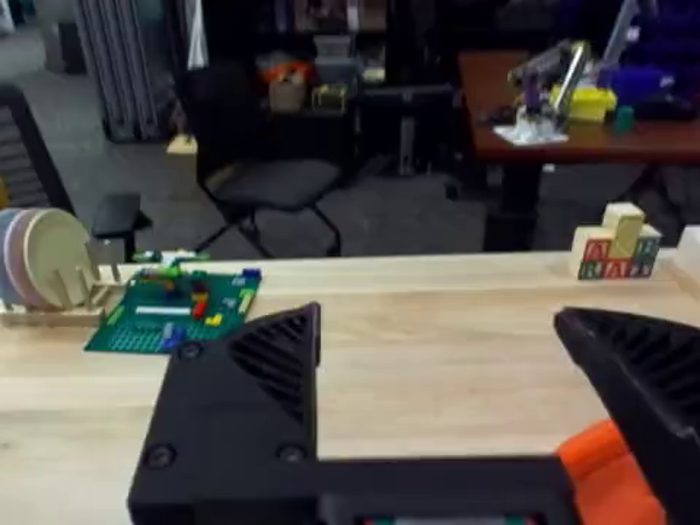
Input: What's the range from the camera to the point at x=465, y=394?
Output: I'd estimate 50 cm.
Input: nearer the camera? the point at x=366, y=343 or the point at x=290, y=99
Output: The point at x=366, y=343, I think.
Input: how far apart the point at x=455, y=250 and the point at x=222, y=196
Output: Just about 106 cm.
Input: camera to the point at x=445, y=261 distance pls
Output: I'd say 71 cm.
